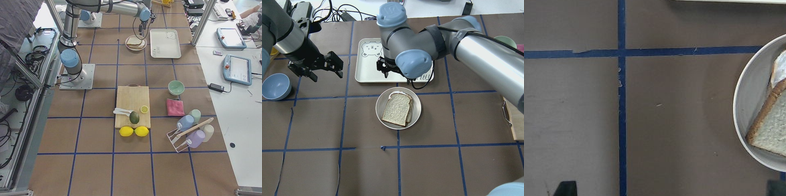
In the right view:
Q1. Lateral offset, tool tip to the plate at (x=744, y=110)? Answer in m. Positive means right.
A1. 0.126

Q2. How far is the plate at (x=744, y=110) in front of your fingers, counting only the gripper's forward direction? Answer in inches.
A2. 11.1

